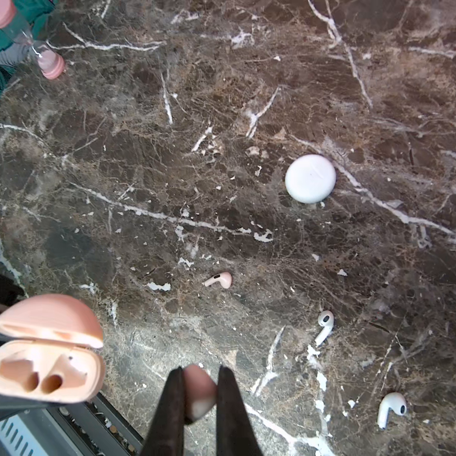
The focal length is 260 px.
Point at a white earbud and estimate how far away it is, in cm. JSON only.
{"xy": [394, 401], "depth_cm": 22.1}
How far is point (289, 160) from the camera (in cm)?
29.7
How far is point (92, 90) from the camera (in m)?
0.415
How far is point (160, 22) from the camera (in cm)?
40.2
